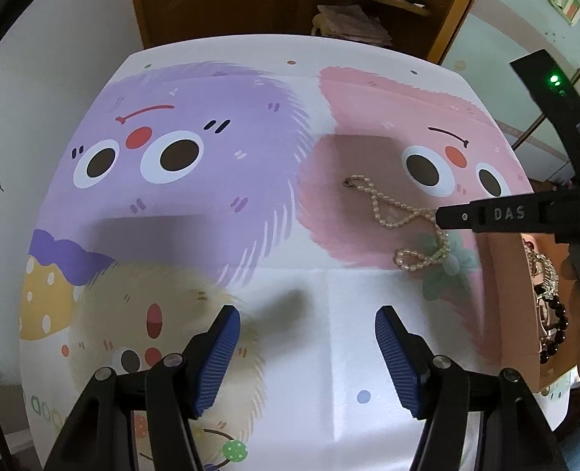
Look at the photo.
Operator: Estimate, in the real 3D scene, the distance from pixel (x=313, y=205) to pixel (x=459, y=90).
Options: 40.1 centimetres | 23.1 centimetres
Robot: 40.1 centimetres
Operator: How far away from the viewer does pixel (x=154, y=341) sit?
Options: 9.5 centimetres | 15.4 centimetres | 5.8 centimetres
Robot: 15.4 centimetres
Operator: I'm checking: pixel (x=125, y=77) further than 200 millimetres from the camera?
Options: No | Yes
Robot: Yes
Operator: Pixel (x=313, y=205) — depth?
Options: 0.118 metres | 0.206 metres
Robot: 0.206 metres
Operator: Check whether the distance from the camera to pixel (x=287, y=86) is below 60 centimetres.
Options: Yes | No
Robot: Yes
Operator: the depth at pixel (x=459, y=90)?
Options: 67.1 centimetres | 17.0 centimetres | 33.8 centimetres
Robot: 33.8 centimetres
